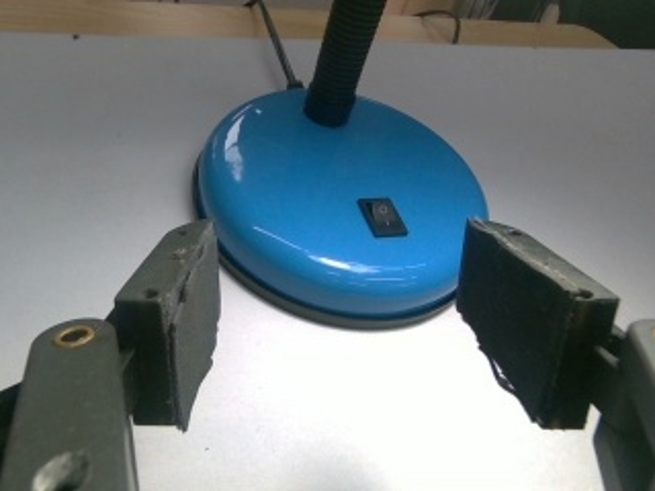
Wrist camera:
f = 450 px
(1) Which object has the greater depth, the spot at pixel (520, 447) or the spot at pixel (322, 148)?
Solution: The spot at pixel (322, 148), I'd say.
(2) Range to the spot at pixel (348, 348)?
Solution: It's about 6.8 in away.
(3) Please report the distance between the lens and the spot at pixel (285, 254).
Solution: The camera is 6.6 in from the spot at pixel (285, 254).
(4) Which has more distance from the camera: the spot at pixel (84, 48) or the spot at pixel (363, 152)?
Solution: The spot at pixel (84, 48) is further away.
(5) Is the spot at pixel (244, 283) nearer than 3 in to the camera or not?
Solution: Nope.
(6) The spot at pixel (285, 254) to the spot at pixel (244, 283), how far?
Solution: 0.9 in or so.
